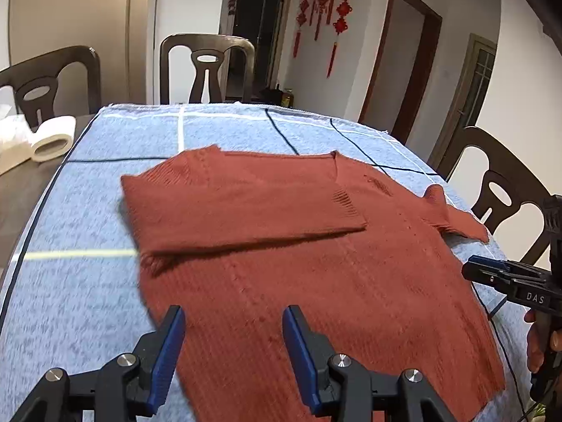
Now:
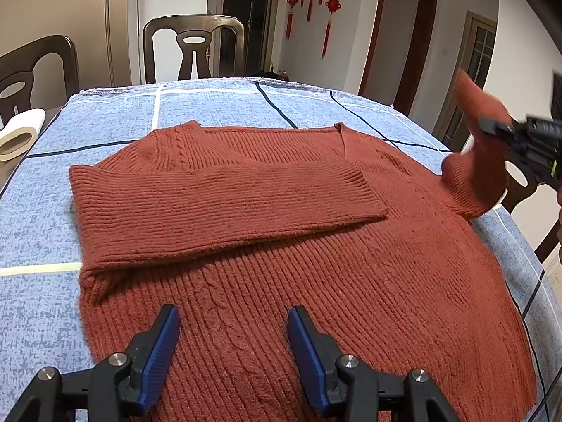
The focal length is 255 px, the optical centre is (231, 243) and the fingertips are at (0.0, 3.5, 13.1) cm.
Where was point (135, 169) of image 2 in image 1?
[172, 182]
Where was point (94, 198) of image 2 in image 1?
[145, 202]
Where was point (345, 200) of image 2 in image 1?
[333, 215]
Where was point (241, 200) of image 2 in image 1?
[255, 211]
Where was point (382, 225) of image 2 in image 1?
[361, 234]
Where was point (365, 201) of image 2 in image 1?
[349, 216]
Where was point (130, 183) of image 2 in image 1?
[171, 193]
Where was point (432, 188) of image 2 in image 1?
[411, 206]
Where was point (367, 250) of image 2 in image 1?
[346, 251]
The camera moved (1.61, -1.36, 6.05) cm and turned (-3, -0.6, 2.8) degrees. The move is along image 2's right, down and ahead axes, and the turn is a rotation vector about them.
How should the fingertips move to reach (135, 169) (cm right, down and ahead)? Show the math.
In image 1: (172, 182)
Lens distortion: too large to triangulate
Depth ≈ 19.3 cm
Right of the camera ≈ -8.0 cm
Down from the camera ≈ -6.1 cm
From the fingertips = (right, down, depth) - fingertips = (-8.0, -6.1, 19.3) - (0.0, 3.5, 13.1) = (-8.0, -9.6, 6.2) cm
Between the fingers? no
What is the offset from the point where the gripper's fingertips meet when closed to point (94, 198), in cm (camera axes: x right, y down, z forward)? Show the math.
In image 1: (145, 202)
Lens distortion: too large to triangulate
Depth ≈ 15.0 cm
Right of the camera ≈ -9.1 cm
Down from the camera ≈ -3.0 cm
From the fingertips = (right, down, depth) - fingertips = (-9.1, -3.0, 15.0) - (0.0, 3.5, 13.1) = (-9.1, -6.5, 1.9) cm
Between the fingers? no
